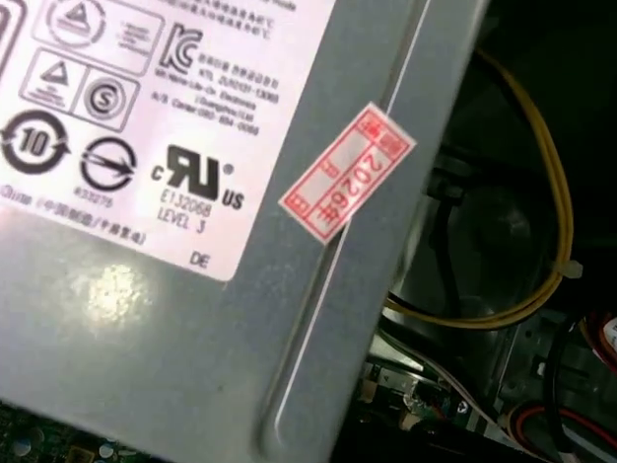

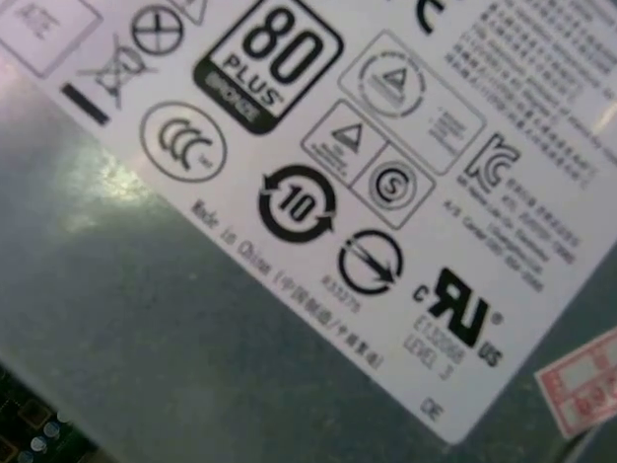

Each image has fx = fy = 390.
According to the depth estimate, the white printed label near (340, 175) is 3.5 centimetres from the camera.
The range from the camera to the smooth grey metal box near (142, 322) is 3.3 centimetres.
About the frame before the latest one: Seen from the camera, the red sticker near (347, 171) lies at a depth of 4.3 centimetres.
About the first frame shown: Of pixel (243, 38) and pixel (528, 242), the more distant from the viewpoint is pixel (528, 242).
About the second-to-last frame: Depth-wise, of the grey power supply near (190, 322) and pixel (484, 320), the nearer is the grey power supply near (190, 322).
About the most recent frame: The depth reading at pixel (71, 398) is 3.2 centimetres.
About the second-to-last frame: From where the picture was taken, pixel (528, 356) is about 18.9 centimetres away.
